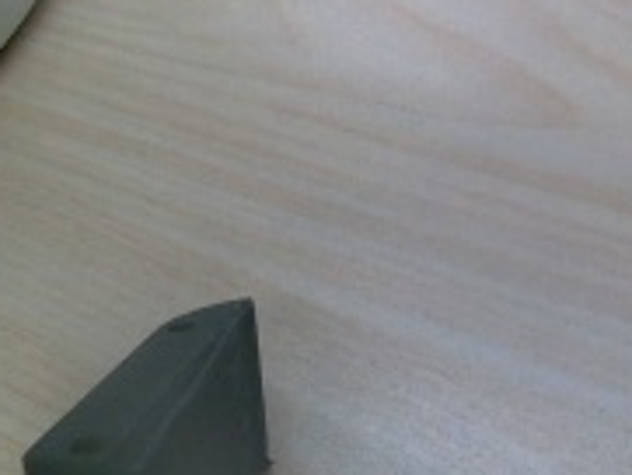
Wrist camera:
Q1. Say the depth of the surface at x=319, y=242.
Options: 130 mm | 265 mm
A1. 130 mm

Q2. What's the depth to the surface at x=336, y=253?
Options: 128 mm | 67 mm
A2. 128 mm

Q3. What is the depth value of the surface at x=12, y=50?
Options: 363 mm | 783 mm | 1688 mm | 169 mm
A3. 169 mm

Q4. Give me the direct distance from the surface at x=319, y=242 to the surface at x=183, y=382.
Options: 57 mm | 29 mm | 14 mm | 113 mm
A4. 57 mm

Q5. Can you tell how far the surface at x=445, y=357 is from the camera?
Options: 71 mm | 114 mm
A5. 114 mm

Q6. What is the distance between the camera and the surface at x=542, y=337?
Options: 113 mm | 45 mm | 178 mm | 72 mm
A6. 113 mm

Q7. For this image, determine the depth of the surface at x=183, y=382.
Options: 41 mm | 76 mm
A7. 76 mm

